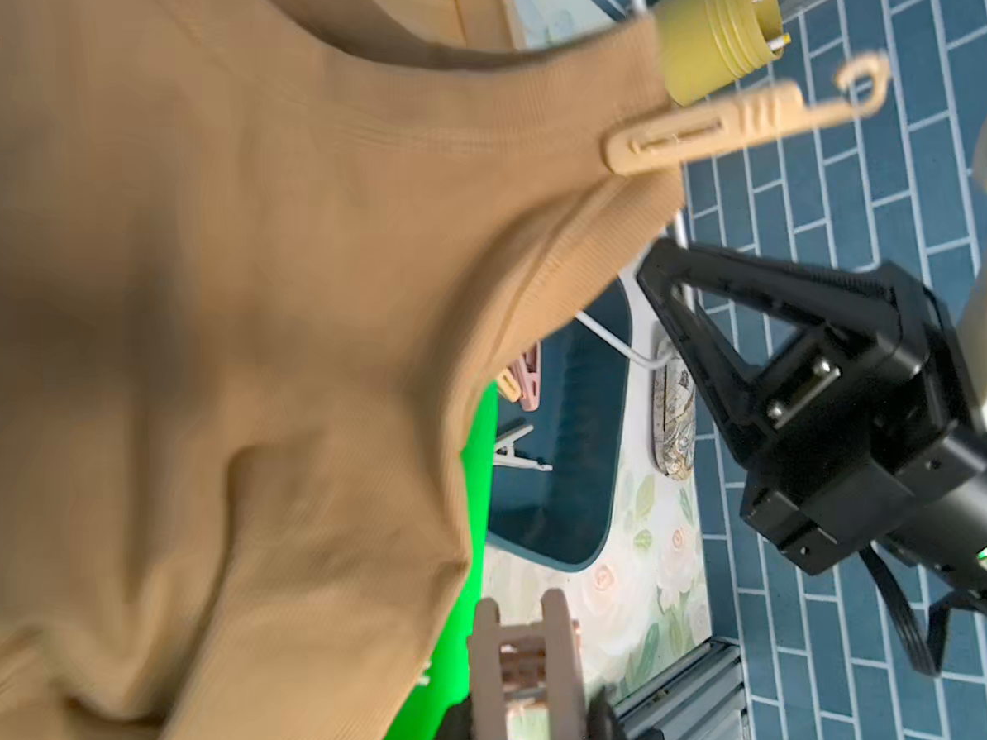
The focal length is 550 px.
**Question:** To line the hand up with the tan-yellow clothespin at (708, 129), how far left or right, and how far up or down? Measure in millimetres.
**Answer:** right 51 and up 80

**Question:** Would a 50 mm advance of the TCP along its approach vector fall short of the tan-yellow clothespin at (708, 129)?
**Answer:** Yes

